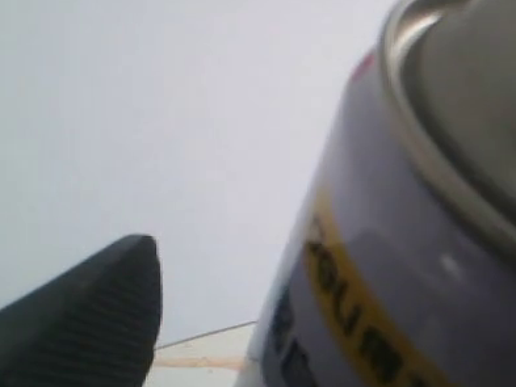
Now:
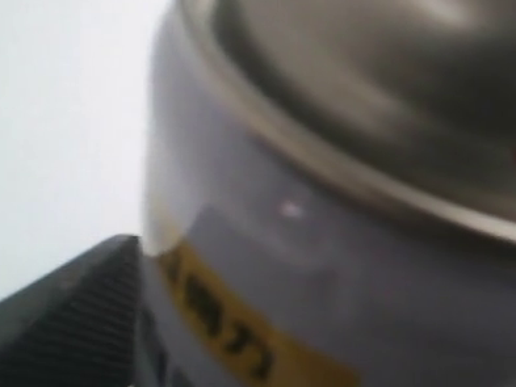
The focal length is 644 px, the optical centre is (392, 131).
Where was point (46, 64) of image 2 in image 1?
[134, 77]
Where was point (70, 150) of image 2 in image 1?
[152, 161]
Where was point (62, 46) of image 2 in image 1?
[149, 60]
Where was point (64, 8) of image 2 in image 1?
[152, 24]
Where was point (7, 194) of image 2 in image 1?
[94, 198]
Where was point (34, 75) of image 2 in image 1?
[123, 86]
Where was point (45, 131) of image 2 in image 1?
[130, 141]
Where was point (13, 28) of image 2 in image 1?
[106, 39]
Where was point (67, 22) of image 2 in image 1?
[154, 38]
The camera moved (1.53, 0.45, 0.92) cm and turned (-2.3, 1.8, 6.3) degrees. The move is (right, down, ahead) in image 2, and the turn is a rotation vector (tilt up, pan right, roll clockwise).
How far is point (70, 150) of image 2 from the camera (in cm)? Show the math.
Same point in image 1: (152, 161)
Lens distortion: small
Without the rotation = (152, 161) rotated by (2.3, -1.8, -6.3) degrees = (133, 163)
Shift in x = 133 - 70 = 63 px
Pixels from centre = 133 - 392 = -259 px
Depth = (focal length * move right - pixels from centre * move ahead) / shift = (644 * 1.53 - (-259) * 0.92) / 63 = (985.32 - (-238.28)) / 63 = 1223.6 / 63 = 19.4 cm
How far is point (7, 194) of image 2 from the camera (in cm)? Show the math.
Same point in image 1: (94, 198)
Lens distortion: small
Without the rotation = (94, 198) rotated by (2.3, -1.8, -6.3) degrees = (78, 207)
Shift in x = 78 - 7 = 71 px
Pixels from centre = 78 - 392 = -314 px
Depth = (focal length * move right - pixels from centre * move ahead) / shift = (644 * 1.53 - (-314) * 0.92) / 71 = (985.32 - (-288.88)) / 71 = 1274.2 / 71 = 17.9 cm
